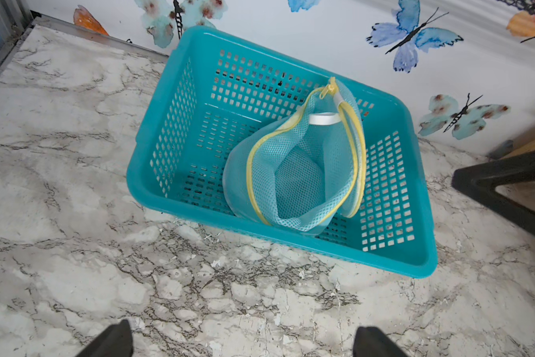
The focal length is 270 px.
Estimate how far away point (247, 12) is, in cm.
42.0
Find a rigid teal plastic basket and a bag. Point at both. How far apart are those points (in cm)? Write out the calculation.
Rigid teal plastic basket: at (231, 84), depth ≈ 41.8 cm
Bag: at (295, 169), depth ≈ 42.3 cm
Offset in the image plane ≈ 15.9 cm
Depth offset = 42.3 − 41.8 = 0.5 cm
Straight-line distance = √(offset in the image plane² + depth offset²) = √(15.9² + 0.5²) = 15.9 cm
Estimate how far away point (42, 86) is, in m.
0.39
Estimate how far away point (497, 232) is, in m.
0.50
